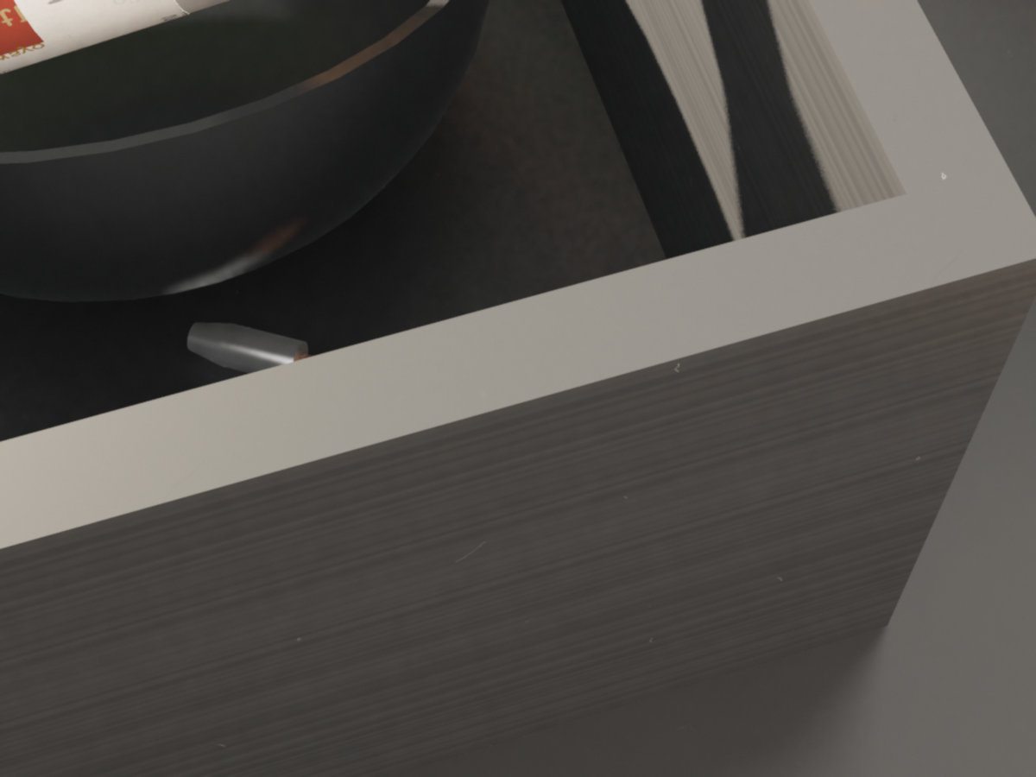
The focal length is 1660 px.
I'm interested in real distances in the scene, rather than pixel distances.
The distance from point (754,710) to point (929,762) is 0.030 meters.
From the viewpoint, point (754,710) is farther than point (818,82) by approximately 0.075 meters.
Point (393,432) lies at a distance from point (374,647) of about 0.060 meters.
